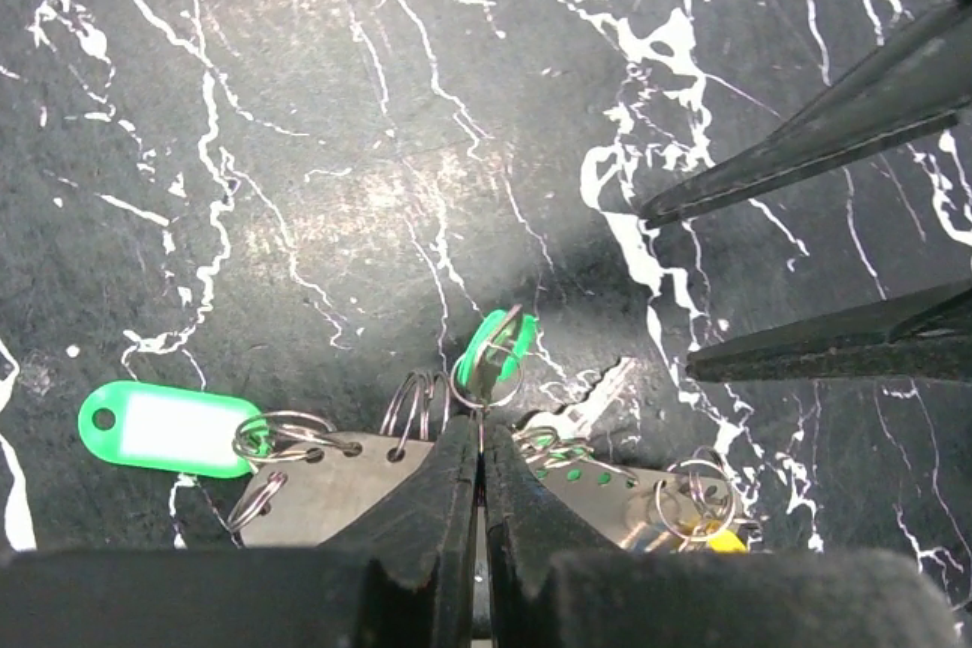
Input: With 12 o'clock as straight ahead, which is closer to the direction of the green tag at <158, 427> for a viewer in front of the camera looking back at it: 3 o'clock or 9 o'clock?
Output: 3 o'clock
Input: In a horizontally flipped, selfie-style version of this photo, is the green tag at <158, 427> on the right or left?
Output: right
